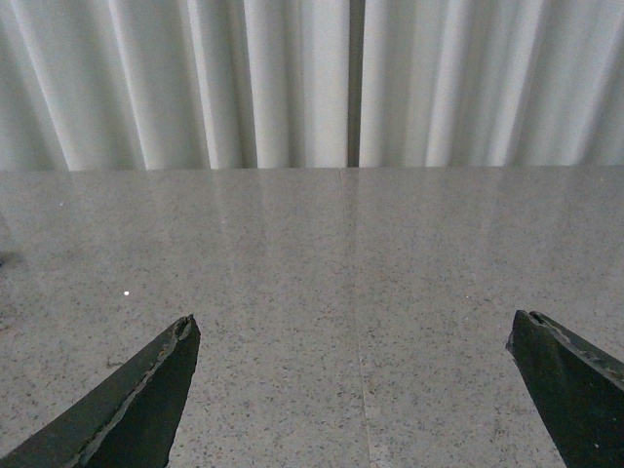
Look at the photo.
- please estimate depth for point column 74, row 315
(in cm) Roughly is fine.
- 34 centimetres from the camera.
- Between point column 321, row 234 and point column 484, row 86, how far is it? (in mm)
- About 404 millimetres, straight-line.
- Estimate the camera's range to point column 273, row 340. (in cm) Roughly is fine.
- About 32 centimetres from the camera.
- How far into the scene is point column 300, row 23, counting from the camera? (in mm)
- The depth is 584 millimetres.
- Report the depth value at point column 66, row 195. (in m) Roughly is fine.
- Close to 0.57 metres.
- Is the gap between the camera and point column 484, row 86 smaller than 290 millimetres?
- No.
